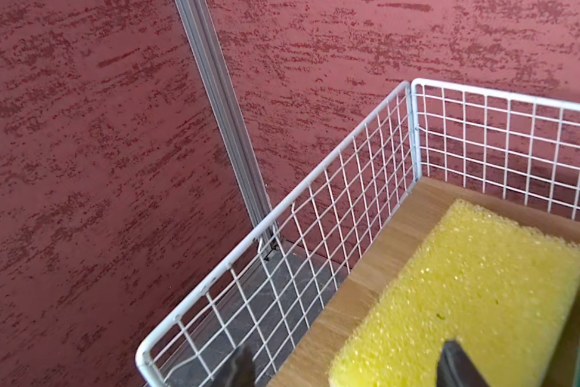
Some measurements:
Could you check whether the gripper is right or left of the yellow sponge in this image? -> left
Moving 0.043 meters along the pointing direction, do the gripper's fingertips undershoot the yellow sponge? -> Yes.
